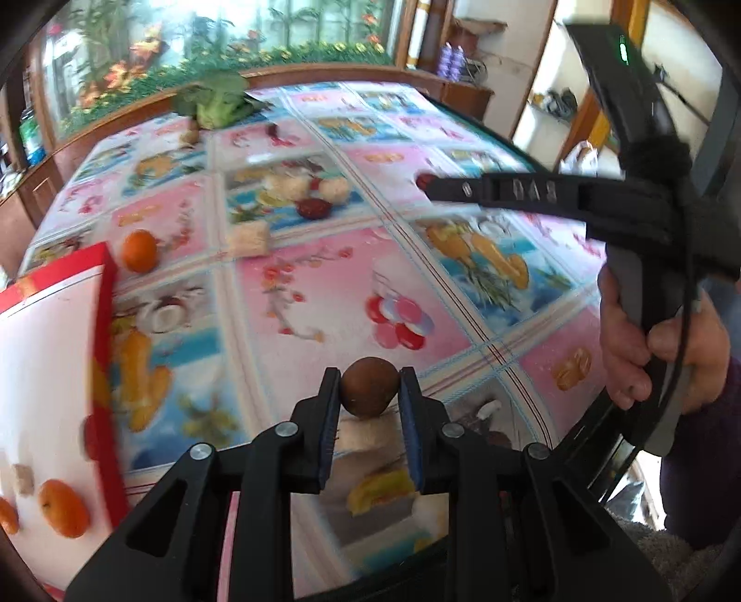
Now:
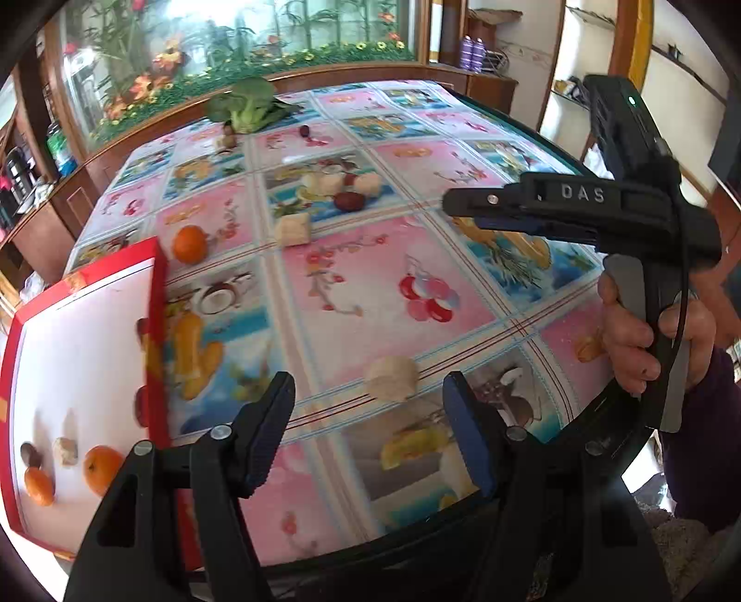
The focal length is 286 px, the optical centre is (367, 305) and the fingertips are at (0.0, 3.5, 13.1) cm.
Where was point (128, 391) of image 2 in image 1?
[74, 419]
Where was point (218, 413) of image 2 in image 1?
[169, 447]
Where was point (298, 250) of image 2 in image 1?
[255, 262]
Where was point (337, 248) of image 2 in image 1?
[297, 262]
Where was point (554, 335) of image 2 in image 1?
[533, 363]
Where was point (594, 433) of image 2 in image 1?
[575, 464]
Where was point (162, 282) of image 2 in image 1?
[110, 292]
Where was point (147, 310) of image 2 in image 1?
[93, 325]
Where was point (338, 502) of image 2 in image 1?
[304, 549]
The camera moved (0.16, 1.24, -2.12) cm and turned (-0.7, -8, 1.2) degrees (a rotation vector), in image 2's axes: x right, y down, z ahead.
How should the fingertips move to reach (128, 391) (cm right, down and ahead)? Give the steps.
Same point in image 1: (74, 419)
Lens distortion: too large to triangulate
Depth by eye ~ 14.1 cm
Right of the camera ~ -16.8 cm
Down from the camera ~ 6.1 cm
From the fingertips = (right, down, depth) - fingertips = (-16.8, 6.1, 14.1) - (0.0, 3.5, 13.1) = (-16.8, 2.6, 1.0) cm
If I closed now, would that point be between the fingertips? no
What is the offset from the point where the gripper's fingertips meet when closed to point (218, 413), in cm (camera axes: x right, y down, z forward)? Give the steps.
Same point in image 1: (169, 447)
Lens distortion: too large to triangulate
Depth by eye ~ 14.6 cm
Right of the camera ~ -9.0 cm
Down from the camera ~ 6.5 cm
From the fingertips = (right, down, depth) - fingertips = (-9.0, 6.5, 14.6) - (0.0, 3.5, 13.1) = (-9.0, 3.0, 1.5) cm
If I closed now, would that point be between the fingertips? no
